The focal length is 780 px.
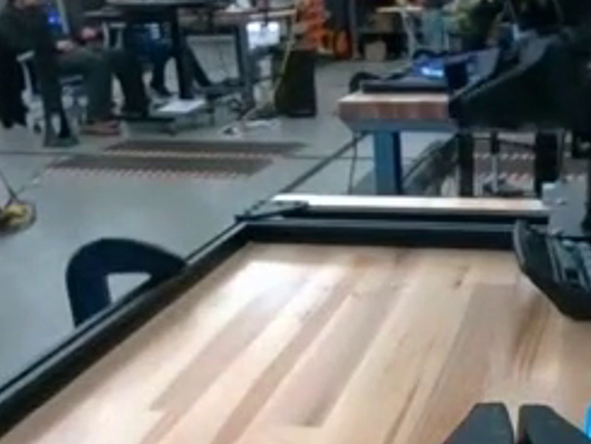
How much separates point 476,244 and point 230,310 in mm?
250

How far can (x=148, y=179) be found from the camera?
16.282 ft

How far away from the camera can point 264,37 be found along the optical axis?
5.355 meters

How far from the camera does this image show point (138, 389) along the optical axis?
53.8 cm

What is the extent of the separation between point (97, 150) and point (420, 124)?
4084 mm

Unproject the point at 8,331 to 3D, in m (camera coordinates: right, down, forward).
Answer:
(-1.027, 0.411, 3.083)

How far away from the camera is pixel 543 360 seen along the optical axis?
50.9cm

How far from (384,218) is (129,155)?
476.1cm

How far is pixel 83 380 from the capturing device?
56.0 cm

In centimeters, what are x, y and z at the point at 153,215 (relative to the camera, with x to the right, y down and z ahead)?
(-69.6, -2.0, 421.3)

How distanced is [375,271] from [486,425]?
2.052ft

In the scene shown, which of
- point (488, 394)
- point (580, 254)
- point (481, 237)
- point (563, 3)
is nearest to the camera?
point (488, 394)

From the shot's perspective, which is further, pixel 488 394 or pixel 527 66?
pixel 527 66

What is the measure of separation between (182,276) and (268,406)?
235 millimetres

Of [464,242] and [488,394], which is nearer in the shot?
[488,394]

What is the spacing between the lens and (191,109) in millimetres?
5630

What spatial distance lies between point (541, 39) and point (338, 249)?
314 mm

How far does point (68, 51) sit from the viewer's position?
522.0 cm

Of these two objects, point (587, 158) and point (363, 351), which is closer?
point (363, 351)

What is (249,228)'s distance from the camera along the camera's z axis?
2.730 ft

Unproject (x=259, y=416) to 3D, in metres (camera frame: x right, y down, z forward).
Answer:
(-0.021, 0.119, 0.484)

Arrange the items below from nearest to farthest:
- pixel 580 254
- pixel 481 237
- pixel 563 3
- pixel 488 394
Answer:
pixel 488 394
pixel 563 3
pixel 580 254
pixel 481 237

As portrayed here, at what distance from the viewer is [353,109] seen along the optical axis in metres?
1.895
